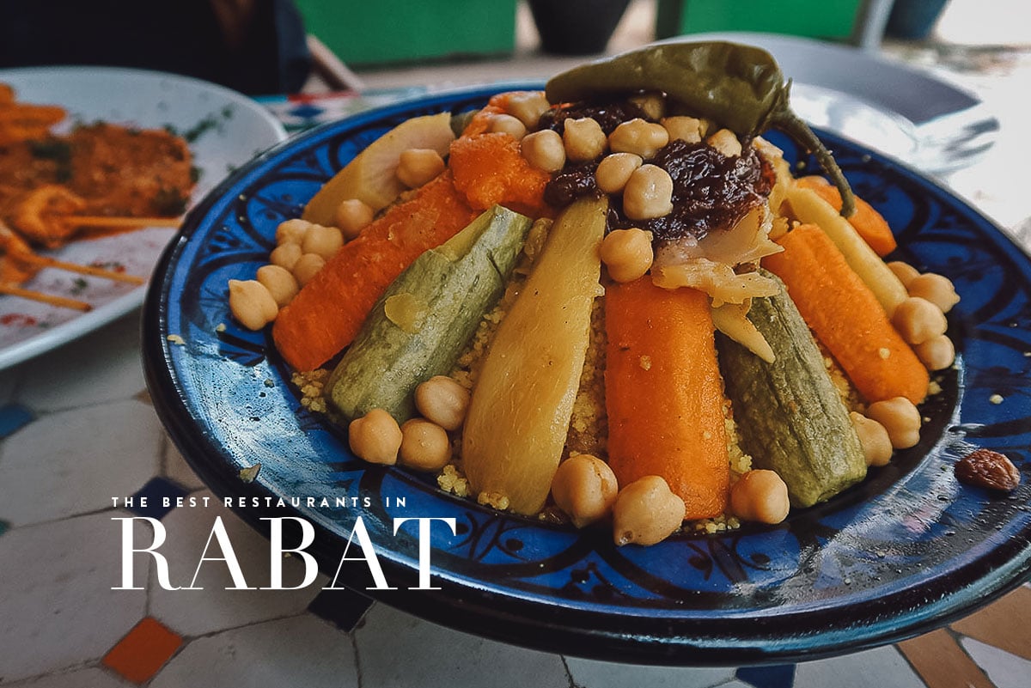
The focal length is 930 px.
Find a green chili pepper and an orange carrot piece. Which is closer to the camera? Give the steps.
Green chili pepper: pixel (706, 91), depth ≈ 26.0 cm
Orange carrot piece: pixel (665, 393), depth ≈ 23.0 cm
Depths: 23.0 < 26.0
Answer: orange carrot piece
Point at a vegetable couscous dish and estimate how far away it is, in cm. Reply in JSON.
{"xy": [610, 305], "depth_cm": 24.5}
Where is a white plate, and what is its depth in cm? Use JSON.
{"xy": [876, 102], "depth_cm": 44.2}
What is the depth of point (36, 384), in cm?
30.3
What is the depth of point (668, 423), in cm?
22.8
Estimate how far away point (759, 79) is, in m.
0.26
